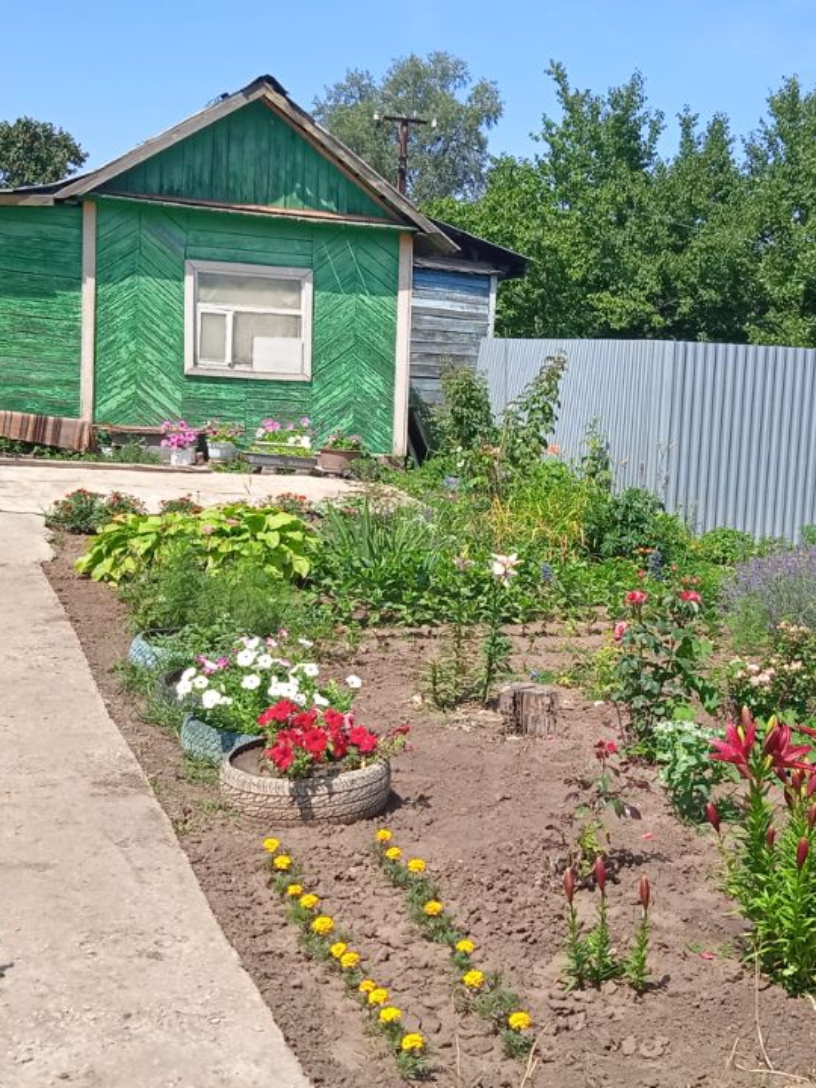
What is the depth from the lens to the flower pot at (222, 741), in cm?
551.2
